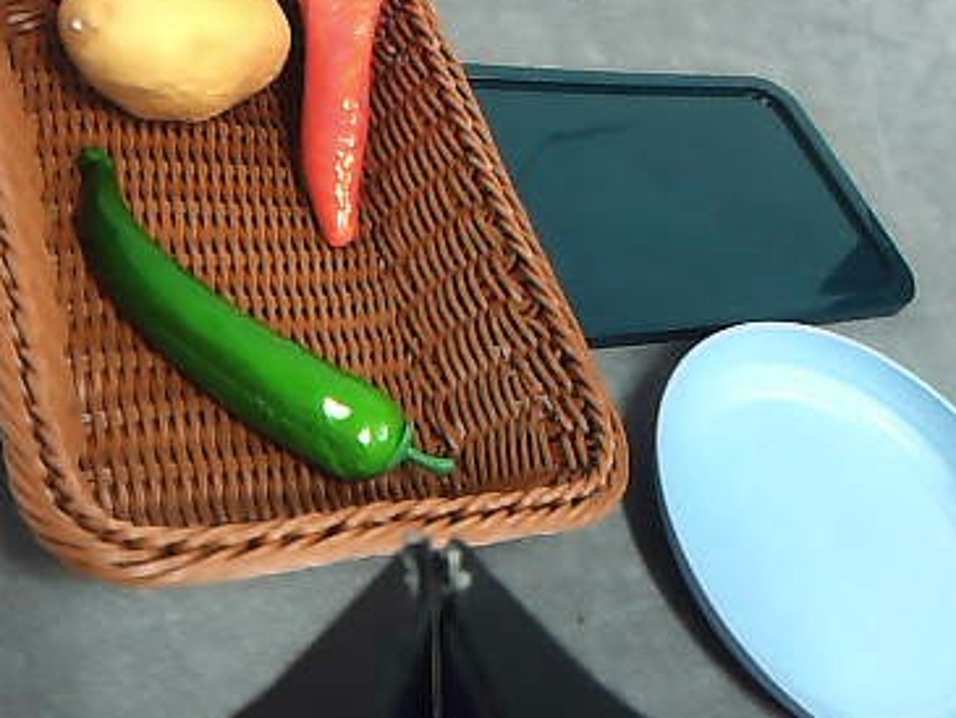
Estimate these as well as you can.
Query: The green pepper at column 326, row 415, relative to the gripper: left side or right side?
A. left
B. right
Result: A.
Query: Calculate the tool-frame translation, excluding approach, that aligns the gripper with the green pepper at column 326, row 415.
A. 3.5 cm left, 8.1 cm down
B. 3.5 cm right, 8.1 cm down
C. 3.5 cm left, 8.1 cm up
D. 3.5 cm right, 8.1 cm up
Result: A.
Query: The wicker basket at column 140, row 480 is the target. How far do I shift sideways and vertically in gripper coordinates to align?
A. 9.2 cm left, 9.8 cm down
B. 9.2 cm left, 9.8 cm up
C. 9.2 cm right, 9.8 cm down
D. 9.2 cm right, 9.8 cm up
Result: A.
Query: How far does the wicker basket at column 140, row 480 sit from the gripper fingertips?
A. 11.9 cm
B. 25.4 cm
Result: B.
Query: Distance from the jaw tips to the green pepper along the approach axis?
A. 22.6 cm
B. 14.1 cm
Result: A.
